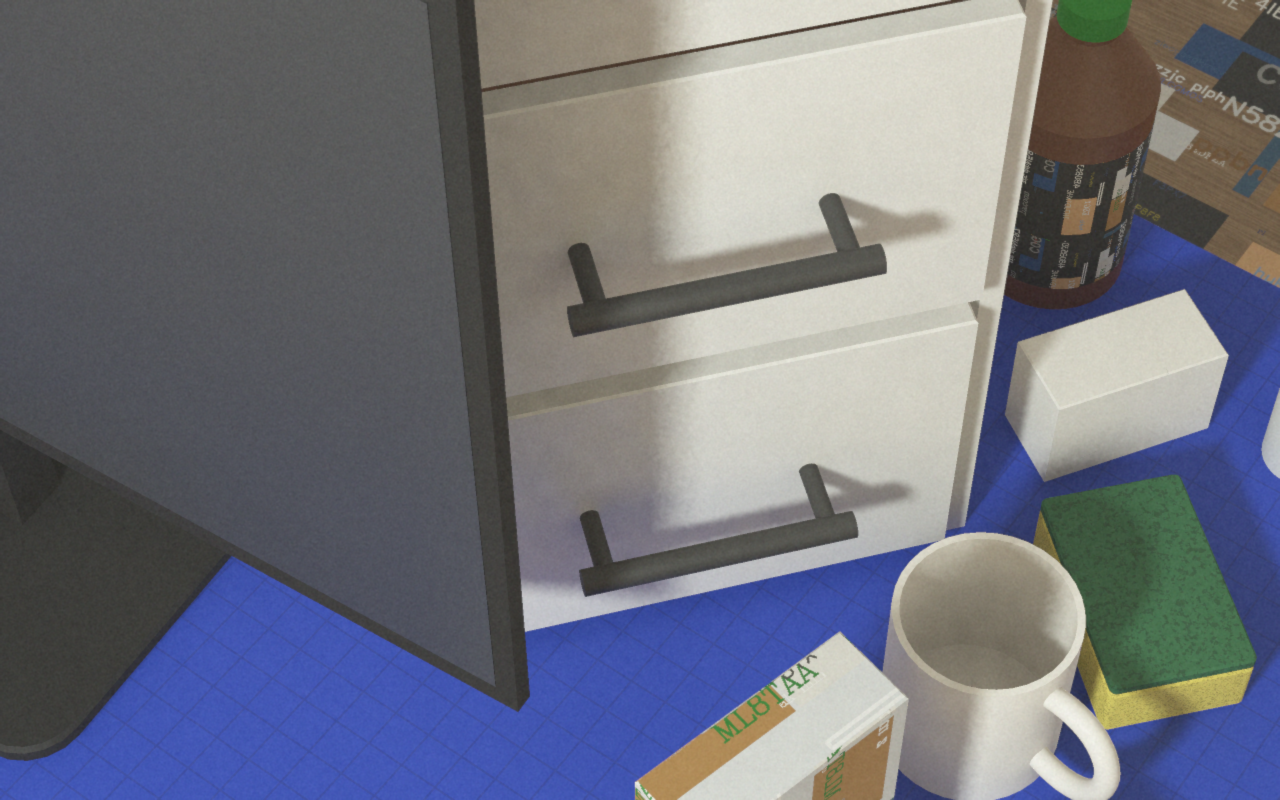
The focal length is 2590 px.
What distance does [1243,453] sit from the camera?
1.145 m

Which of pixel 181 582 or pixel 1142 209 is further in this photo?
pixel 1142 209

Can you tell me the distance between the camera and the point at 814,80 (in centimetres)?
85.4

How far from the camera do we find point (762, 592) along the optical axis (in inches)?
43.41

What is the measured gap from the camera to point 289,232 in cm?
78.8

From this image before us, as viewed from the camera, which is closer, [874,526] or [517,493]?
[517,493]

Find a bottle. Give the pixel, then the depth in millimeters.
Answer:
(1083,157), 1111 millimeters

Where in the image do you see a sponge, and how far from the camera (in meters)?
(1147, 602), 1.057 meters

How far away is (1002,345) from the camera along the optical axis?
1182 mm

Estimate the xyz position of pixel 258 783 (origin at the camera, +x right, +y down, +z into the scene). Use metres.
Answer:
(-0.155, 0.156, 1.049)

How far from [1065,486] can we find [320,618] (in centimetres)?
32.9

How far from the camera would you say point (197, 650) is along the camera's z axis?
1087 millimetres

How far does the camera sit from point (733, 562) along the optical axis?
3.311ft

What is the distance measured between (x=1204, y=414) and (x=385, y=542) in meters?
0.415

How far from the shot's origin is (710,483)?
102.6 centimetres

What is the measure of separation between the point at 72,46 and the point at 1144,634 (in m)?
0.503

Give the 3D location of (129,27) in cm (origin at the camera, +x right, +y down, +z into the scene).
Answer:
(-14.9, -10.9, 75.4)

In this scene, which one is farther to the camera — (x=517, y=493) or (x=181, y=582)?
(x=181, y=582)

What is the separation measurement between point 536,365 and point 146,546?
0.254 metres
